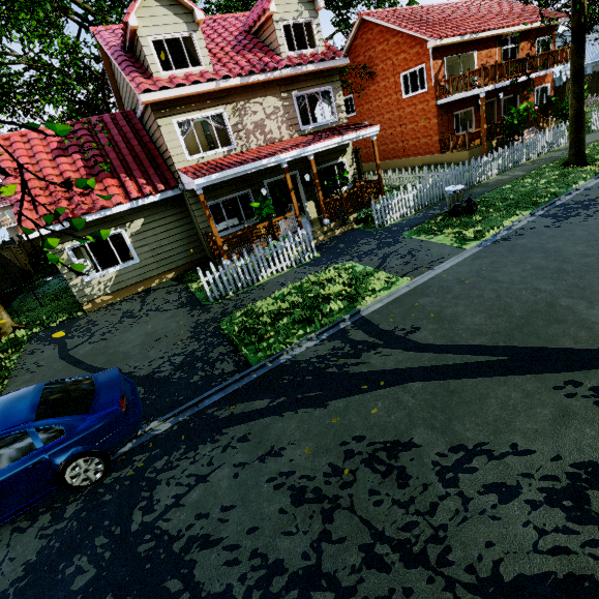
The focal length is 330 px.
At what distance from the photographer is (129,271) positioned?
1326cm

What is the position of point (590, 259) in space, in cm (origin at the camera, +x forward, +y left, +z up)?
(710, -646, 89)

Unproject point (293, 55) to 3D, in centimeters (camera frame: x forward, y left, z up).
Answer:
(1310, 23, 977)

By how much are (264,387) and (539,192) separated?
1238 centimetres

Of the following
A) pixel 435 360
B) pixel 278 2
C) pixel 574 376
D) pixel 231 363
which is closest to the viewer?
pixel 574 376

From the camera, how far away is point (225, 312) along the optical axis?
9587mm

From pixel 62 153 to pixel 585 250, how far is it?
16.9 metres

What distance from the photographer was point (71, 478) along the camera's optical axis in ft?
17.0

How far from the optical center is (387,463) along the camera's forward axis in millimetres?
4216

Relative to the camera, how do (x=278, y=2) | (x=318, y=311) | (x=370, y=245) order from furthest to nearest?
1. (x=278, y=2)
2. (x=370, y=245)
3. (x=318, y=311)

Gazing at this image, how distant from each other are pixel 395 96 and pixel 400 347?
849 inches

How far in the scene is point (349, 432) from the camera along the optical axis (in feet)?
15.8

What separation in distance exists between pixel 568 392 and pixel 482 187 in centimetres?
1243

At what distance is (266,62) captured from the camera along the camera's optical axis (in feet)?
41.2

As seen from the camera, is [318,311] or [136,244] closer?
[318,311]

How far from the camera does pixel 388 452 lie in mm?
4353

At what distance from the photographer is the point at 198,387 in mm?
6872

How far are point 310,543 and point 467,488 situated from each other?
1837 millimetres

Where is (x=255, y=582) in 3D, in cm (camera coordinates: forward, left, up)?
(349, 45, -292)

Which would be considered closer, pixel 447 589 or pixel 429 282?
pixel 447 589

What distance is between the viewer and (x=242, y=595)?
3424 millimetres

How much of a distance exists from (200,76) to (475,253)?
1103cm

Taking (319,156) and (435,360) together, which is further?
(319,156)
